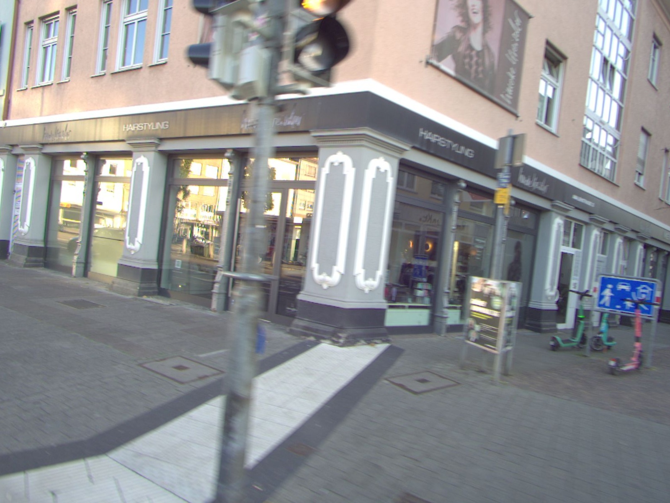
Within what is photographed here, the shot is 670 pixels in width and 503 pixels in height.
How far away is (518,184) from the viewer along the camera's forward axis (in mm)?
9016

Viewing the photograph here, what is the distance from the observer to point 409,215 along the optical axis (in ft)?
37.2

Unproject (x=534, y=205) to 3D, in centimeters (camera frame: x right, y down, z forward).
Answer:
(500, -110, 1018)

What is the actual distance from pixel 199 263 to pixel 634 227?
1413 cm

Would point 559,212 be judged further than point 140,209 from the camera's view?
Yes

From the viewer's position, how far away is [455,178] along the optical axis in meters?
8.05

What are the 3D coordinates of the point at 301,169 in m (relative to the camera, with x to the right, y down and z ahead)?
(-0.69, -1.66, 8.76)

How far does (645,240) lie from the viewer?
577 inches

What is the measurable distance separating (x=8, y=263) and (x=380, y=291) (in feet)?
37.2

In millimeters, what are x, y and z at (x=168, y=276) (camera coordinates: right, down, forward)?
(-3744, 545, 9448)

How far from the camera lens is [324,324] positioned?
6.38 m

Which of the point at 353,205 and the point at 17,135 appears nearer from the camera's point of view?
the point at 353,205

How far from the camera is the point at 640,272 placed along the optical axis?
14557mm

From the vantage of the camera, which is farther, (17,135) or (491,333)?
(17,135)

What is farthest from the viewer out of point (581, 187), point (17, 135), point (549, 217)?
point (17, 135)

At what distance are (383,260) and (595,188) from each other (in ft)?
27.6

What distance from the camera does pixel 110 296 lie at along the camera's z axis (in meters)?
8.56

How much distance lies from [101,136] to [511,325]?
9596 millimetres

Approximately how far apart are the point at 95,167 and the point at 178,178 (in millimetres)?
3172

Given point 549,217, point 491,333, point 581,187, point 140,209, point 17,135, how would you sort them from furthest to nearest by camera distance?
point 17,135
point 581,187
point 549,217
point 140,209
point 491,333

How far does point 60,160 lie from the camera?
39.2ft

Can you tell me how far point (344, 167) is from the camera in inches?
253

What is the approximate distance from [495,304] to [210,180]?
236 inches
